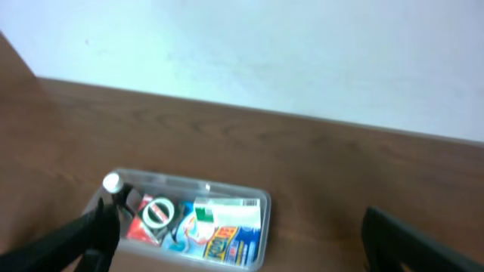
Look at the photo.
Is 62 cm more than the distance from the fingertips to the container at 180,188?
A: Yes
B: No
A: Yes

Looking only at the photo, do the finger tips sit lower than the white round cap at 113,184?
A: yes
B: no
A: yes

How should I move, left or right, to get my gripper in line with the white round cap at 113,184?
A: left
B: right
A: left

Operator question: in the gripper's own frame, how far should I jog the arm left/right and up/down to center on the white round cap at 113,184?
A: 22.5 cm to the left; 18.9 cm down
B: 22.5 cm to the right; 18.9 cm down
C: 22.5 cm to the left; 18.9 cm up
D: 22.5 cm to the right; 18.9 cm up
A: 22.5 cm to the left; 18.9 cm down

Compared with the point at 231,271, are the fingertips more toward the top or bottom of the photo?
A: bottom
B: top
B: top

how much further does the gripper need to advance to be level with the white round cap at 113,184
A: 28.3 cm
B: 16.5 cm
A: 28.3 cm

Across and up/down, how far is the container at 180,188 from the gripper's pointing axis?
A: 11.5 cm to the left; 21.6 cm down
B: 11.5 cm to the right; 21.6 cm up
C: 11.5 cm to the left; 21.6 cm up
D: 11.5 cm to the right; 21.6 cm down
A: 11.5 cm to the left; 21.6 cm down

